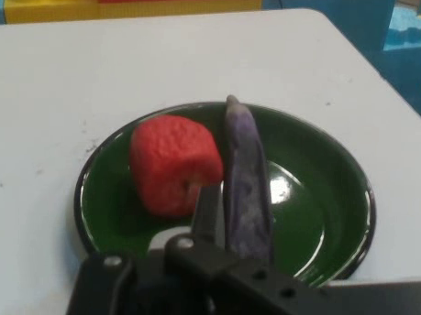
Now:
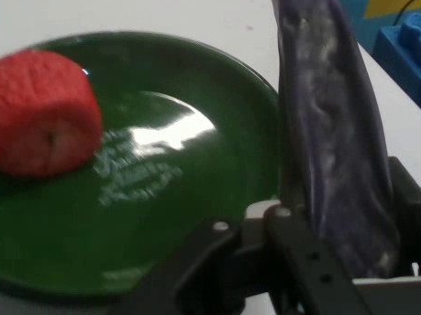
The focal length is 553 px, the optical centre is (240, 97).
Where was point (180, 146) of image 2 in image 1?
[275, 200]
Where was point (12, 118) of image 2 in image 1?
[161, 166]
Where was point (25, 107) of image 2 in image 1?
[170, 159]
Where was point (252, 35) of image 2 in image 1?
[333, 111]
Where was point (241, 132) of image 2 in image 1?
[327, 191]
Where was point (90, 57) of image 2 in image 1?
[205, 123]
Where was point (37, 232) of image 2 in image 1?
hidden
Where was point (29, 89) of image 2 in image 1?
[173, 145]
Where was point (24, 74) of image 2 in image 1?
[168, 134]
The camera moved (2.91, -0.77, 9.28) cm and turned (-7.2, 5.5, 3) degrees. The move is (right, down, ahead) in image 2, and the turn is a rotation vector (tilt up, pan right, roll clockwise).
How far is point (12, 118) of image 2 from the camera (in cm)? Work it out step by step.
In image 1: (161, 166)
Lens distortion: small
Corrected for the turn = (161, 166) rotated by (7.2, -5.5, -3) degrees = (109, 102)
Disparity in x = 109 − 12 = 97 px
Pixels from centre = 109 − 240 = -131 px
Depth = (focal length × move right − pixels from centre × move ahead) / disparity = (553 × 2.91 − (-131) × 9.28) / 97 = (1609.23 − (-1215.68)) / 97 = 2824.91 / 97 = 29.1 cm
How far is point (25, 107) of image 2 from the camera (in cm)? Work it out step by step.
In image 1: (170, 159)
Lens distortion: small
Corrected for the turn = (170, 159) rotated by (7.2, -5.5, -3) degrees = (117, 95)
Disparity in x = 117 − 25 = 92 px
Pixels from centre = 117 − 240 = -123 px
Depth = (focal length × move right − pixels from centre × move ahead) / disparity = (553 × 2.91 − (-123) × 9.28) / 92 = (1609.23 − (-1141.44)) / 92 = 2750.67 / 92 = 29.9 cm
